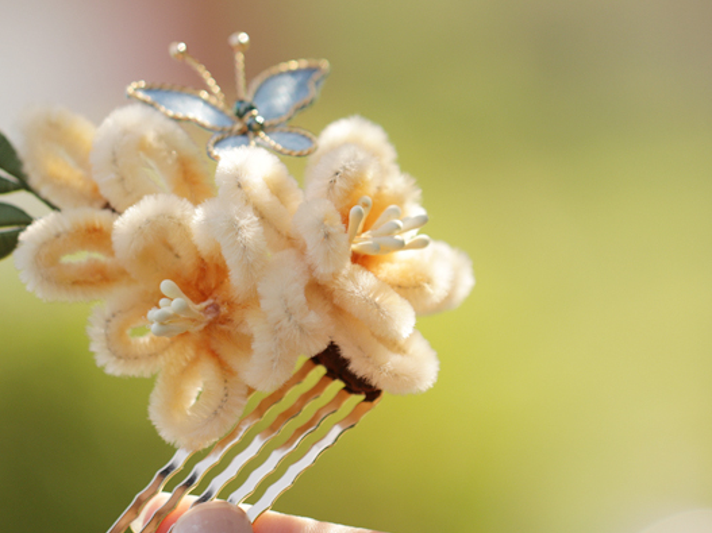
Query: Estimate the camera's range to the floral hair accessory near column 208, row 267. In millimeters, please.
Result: 111 mm.
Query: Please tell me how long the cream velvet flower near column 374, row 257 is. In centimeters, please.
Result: 3.5 cm.
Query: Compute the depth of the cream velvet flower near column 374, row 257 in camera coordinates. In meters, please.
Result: 0.115 m.
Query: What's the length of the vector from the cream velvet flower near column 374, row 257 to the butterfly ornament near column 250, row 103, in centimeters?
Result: 2.9 cm.
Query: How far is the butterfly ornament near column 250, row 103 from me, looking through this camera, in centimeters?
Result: 12.5 cm.
